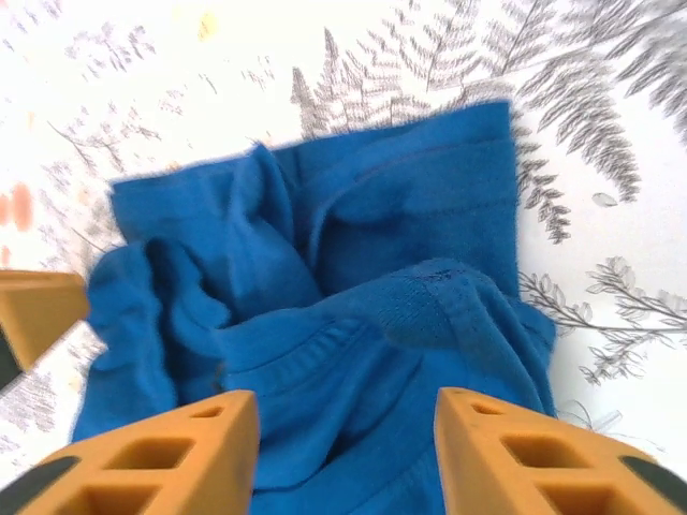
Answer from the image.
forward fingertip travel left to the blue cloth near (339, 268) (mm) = 61
